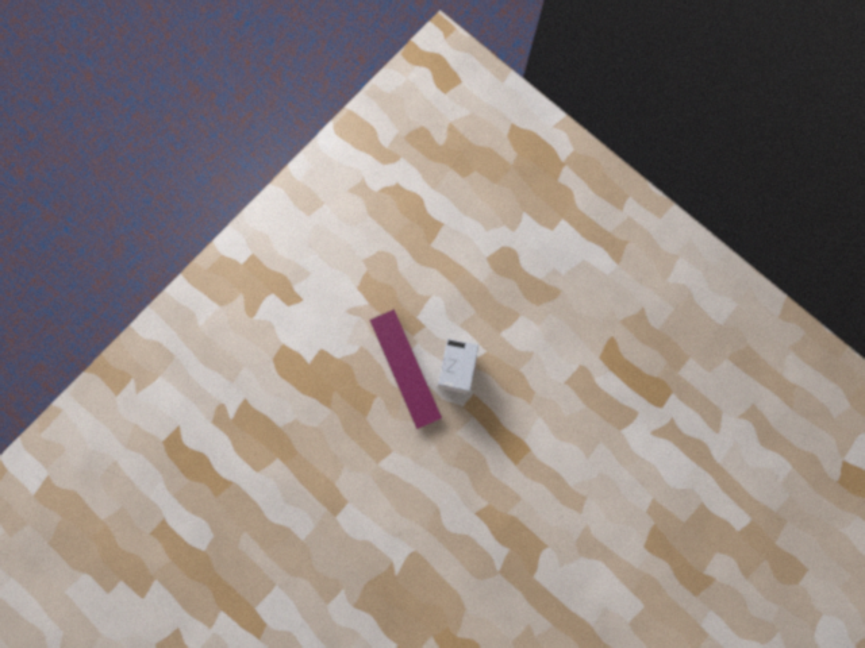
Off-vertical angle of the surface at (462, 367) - 90 deg
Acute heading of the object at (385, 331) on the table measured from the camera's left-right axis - 66 deg
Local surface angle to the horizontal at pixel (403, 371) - 0 deg
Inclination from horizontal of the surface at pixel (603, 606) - 0 deg
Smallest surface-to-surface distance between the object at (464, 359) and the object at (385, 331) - 7 mm
